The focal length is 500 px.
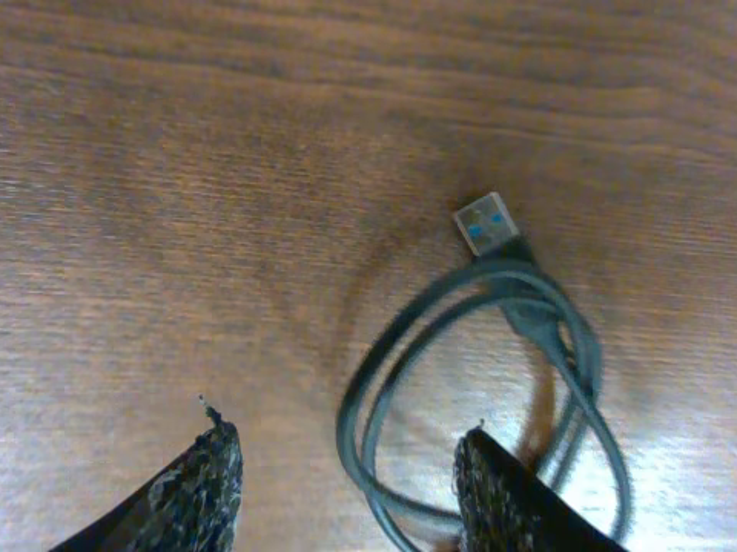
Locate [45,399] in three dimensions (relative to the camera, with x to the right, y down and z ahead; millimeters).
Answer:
(-84, 32, 127)

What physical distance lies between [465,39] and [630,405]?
0.403ft

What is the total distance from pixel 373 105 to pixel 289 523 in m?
0.12

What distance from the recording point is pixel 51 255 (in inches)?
4.73

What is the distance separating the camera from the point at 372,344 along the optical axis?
140mm

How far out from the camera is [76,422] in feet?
0.43

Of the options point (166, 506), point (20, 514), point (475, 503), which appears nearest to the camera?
point (166, 506)

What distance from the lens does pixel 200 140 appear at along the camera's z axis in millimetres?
121

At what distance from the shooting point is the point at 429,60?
127 mm

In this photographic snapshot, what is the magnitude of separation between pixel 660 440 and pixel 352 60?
15.4cm

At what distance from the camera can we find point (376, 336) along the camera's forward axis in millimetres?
140

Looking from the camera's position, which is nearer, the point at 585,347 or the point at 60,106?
the point at 60,106

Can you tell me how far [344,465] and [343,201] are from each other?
0.252ft

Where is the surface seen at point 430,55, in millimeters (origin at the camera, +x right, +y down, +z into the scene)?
(16, -56, 127)

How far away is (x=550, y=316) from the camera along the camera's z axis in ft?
0.48

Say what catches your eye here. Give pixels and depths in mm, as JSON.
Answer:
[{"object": "silver plug", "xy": [485, 230], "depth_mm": 138}]

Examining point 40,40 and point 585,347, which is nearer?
point 40,40

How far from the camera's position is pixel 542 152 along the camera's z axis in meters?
0.14
